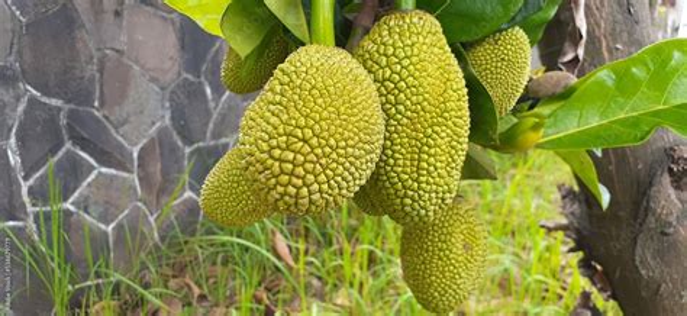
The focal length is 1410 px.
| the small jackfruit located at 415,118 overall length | 0.2 metres. |
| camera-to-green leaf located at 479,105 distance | 1.7 metres. |
